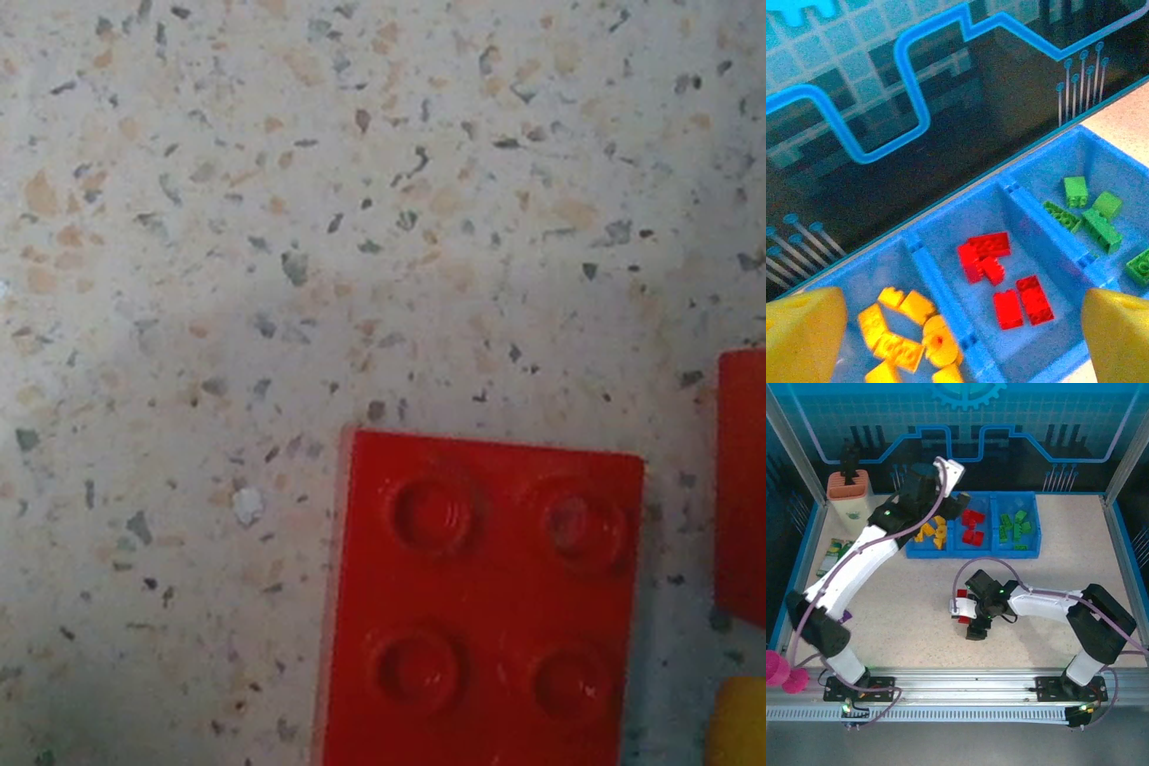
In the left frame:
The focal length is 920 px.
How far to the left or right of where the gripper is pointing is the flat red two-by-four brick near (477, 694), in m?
0.017 m to the right
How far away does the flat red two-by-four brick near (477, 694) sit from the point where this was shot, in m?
0.097 m
